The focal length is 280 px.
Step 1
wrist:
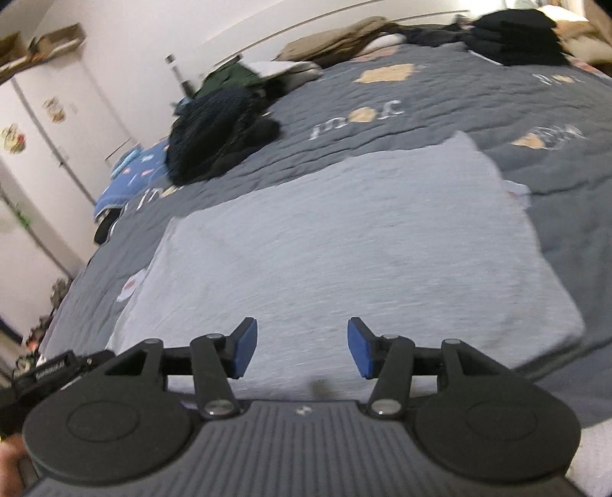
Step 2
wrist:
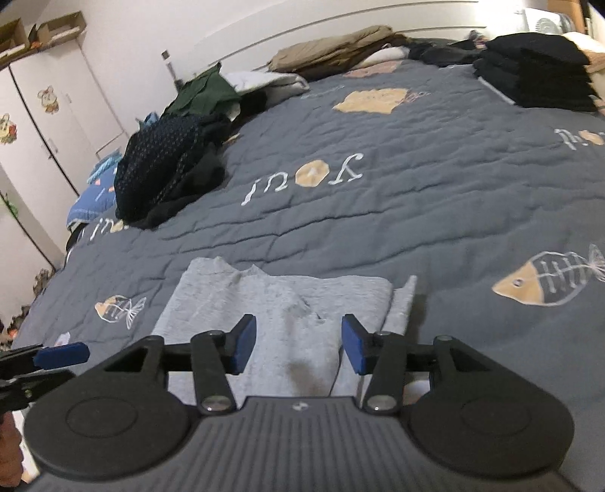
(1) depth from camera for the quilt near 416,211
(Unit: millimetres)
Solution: 300 mm
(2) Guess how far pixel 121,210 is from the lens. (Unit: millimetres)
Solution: 576 mm
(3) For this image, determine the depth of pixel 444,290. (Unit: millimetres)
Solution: 217 mm
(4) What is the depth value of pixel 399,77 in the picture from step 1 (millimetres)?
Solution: 674 mm
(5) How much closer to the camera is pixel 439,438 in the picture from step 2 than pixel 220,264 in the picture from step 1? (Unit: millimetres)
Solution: 303 mm
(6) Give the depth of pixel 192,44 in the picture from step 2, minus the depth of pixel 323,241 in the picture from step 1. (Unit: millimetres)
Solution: 1140 mm
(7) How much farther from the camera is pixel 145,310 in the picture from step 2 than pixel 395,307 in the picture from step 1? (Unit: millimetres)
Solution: 141 mm
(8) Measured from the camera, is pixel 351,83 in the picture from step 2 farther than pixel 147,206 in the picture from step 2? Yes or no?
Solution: Yes
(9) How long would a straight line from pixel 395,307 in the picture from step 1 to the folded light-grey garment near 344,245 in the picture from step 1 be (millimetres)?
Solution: 91 mm
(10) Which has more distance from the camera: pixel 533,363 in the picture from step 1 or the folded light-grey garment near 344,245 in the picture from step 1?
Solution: The folded light-grey garment near 344,245 in the picture from step 1
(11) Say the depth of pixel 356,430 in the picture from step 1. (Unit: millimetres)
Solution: 48 mm
